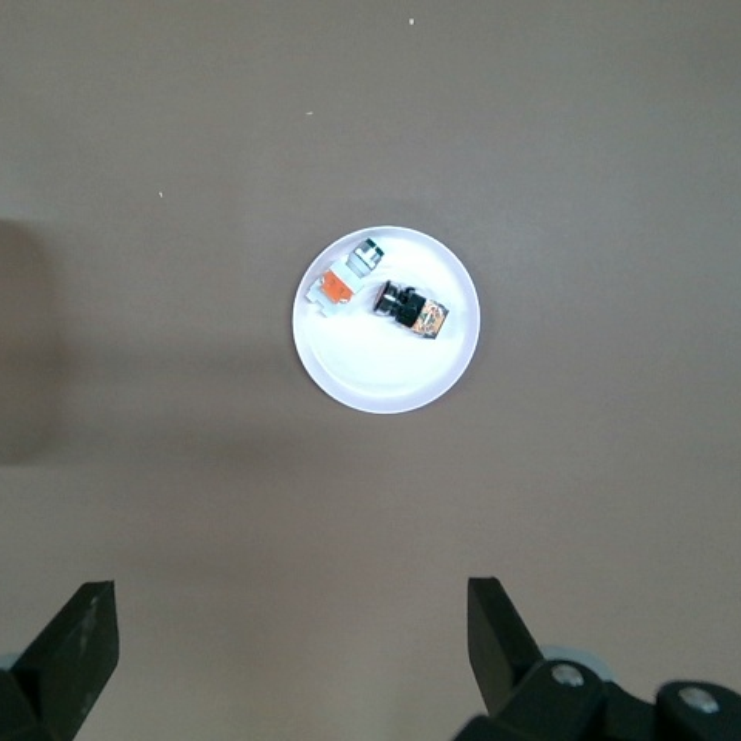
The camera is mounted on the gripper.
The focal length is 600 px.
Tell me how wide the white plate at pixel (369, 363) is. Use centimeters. Probably around 18.4 centimeters.
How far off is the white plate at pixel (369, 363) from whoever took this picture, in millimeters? The camera is 611 millimeters from the white plate at pixel (369, 363).
